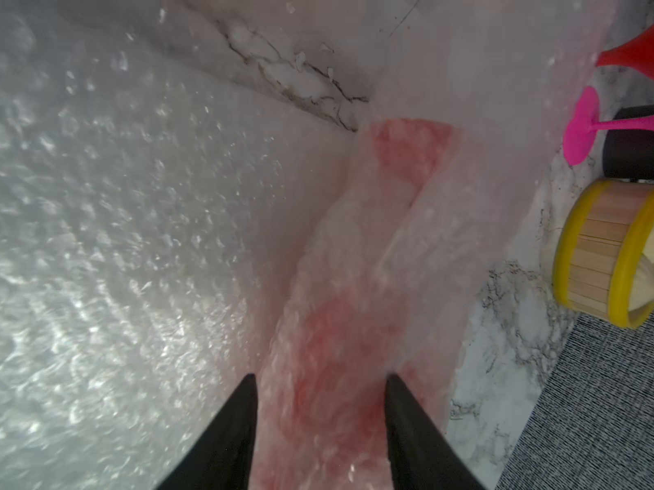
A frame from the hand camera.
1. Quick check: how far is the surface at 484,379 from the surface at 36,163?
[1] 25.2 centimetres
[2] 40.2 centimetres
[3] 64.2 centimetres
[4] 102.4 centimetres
2
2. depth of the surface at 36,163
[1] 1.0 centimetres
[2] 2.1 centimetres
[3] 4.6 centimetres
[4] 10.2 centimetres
4
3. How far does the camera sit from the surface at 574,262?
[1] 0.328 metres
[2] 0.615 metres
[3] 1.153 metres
1
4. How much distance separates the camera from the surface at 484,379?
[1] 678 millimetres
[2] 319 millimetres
2
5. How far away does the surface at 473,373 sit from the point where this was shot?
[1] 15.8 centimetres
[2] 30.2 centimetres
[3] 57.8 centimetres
2
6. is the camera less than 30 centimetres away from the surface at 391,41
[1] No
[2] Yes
2
